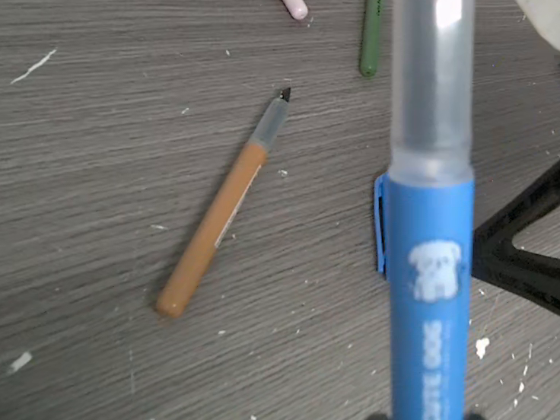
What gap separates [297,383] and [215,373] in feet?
0.11

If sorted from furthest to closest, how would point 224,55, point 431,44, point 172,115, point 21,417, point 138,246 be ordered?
point 224,55 → point 172,115 → point 138,246 → point 21,417 → point 431,44

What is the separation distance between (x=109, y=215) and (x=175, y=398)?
2.90 inches

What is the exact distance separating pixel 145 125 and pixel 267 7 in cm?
10.5

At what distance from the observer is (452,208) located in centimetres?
6.0

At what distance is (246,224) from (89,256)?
0.06 metres

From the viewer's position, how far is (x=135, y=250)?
232mm

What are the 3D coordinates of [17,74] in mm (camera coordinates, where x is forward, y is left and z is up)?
(249, 106, 56)

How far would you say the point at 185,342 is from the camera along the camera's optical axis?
222 millimetres

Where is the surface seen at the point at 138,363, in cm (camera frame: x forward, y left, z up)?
(21.6, 4.8, -5.2)

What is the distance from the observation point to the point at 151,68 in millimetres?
268

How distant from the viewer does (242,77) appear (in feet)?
0.92

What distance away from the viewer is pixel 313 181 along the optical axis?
26.6cm

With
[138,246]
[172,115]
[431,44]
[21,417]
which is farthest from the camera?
[172,115]

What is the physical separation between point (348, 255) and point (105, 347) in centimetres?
10.6

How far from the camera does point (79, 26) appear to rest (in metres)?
0.27

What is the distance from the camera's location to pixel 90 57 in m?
0.26

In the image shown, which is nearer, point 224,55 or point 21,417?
point 21,417

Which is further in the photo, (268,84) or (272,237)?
(268,84)

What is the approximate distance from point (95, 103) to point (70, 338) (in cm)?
9.6

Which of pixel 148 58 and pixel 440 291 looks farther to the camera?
pixel 148 58

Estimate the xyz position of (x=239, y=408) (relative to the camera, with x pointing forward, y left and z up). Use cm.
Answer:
(21.7, 1.2, -7.1)

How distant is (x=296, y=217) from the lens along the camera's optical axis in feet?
0.84
